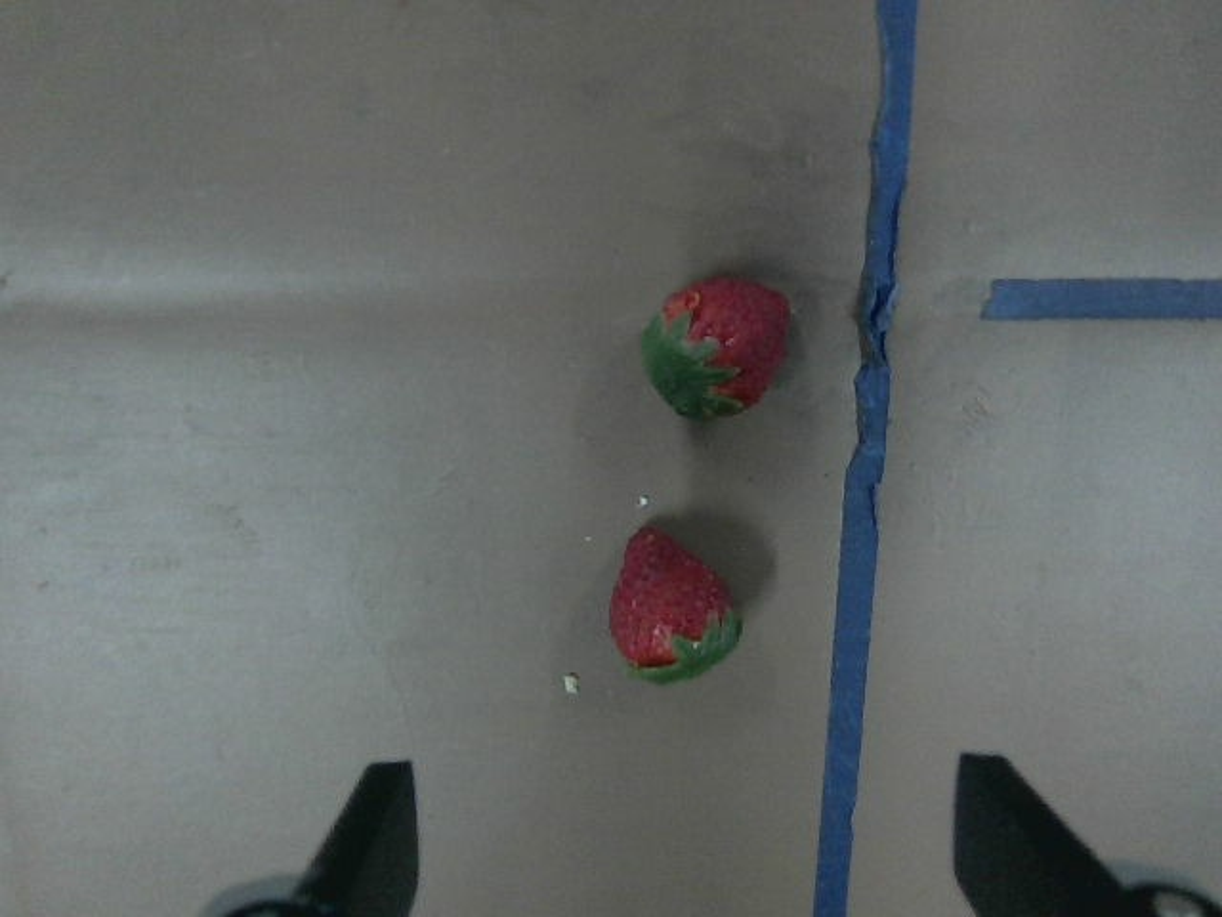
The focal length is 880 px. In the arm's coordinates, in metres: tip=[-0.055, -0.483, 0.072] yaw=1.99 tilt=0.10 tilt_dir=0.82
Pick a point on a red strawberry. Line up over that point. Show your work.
Red strawberry: at (676, 629)
Spot straight below the gripper: (657, 662)
Offset right in the image ≈ 0.004 m
Offset up in the image ≈ 0.009 m
Image right, in the arm's axes = (cos(yaw), sin(yaw)) = (cos(1.99), sin(1.99)) = (-0.407, 0.913)
Image up, in the arm's axes = (-sin(yaw), cos(yaw)) = (-0.913, -0.407)
Move = offset right · image right + offset up · image up = 0.004 · (-0.407, 0.913) + 0.009 · (-0.913, -0.407) = (-0.010, 0.000) m
Goal = tip + move = (-0.055, -0.483) + (-0.010, 0.000) = (-0.065, -0.483) m
Distance to move = √((-0.010)² + 0.000²) = 0.010 m
Lined up before the move (within 0.02 m)? 0.010 < 0.02, so yes
